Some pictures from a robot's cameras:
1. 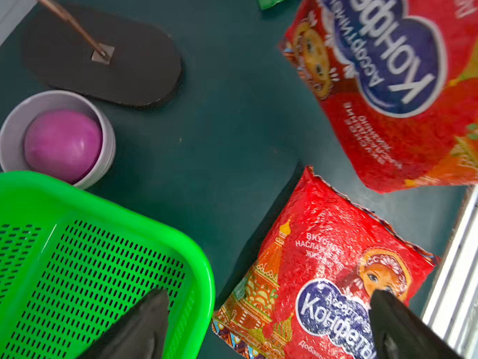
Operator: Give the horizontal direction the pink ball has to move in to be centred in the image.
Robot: Right
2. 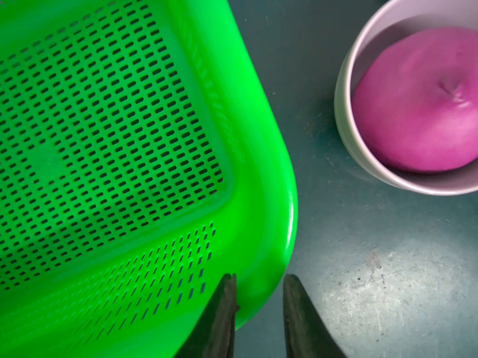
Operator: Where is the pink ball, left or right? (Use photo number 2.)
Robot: Right
